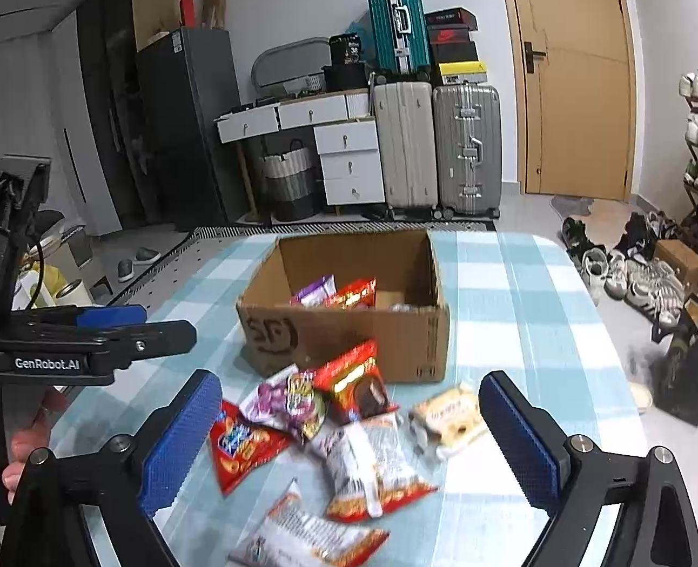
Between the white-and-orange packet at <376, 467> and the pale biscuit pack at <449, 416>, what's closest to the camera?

white-and-orange packet

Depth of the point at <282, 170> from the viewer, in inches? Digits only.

83.3

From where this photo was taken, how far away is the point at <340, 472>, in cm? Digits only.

23.9

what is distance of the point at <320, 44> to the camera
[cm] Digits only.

188.7

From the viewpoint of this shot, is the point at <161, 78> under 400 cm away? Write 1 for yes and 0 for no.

1

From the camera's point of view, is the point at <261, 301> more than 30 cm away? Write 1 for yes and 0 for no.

1

